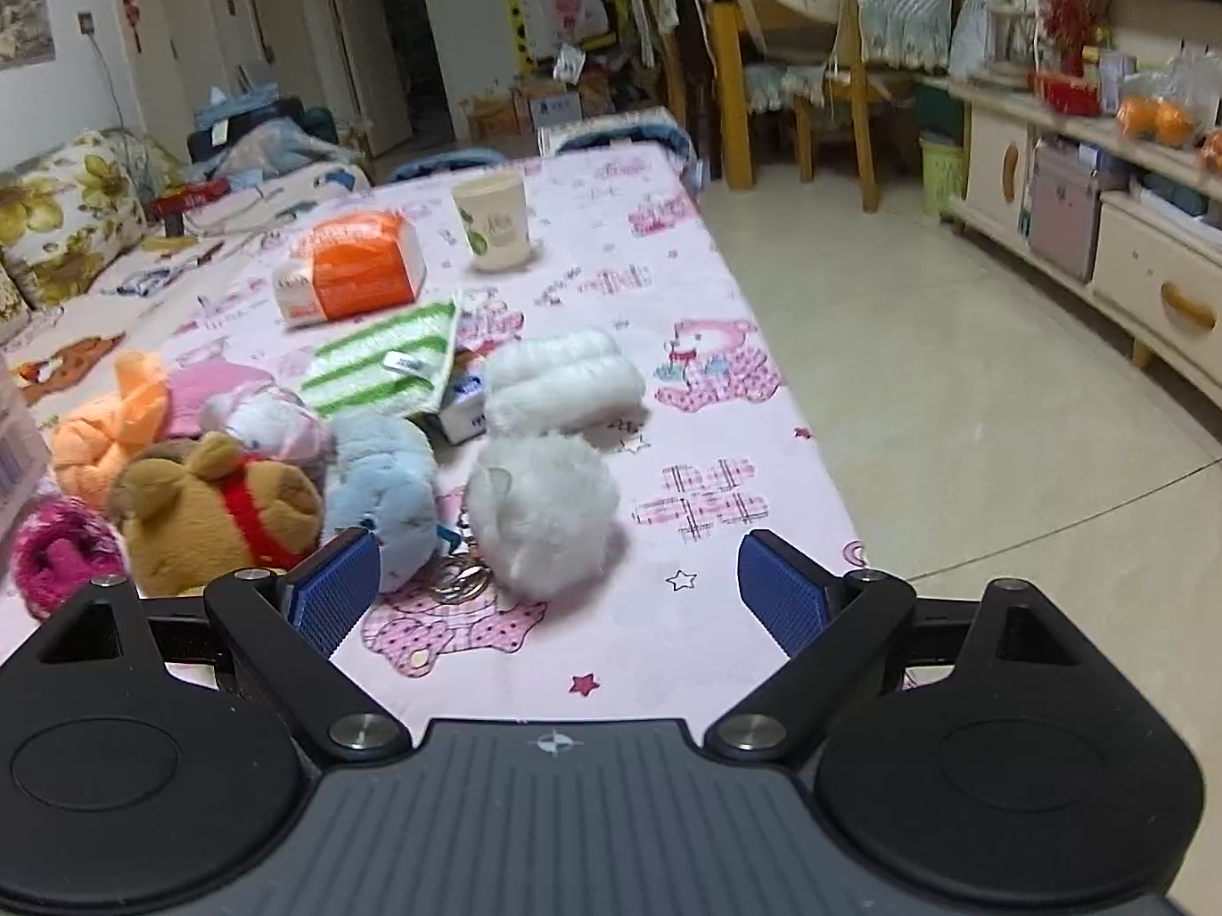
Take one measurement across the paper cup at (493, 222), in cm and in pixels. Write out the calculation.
Actual span ≈ 5.1 cm
Edges: (465, 231), (527, 212)
Span in the image = √((527 - 465)² + (231 - 212)²) = 65 px
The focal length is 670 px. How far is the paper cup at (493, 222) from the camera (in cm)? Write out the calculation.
Distance = focal length × actual span / span in the image = 670 × 5.1 / 65 = 52.6 cm
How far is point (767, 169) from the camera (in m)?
2.228
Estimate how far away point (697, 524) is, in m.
0.222
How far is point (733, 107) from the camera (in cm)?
192.9
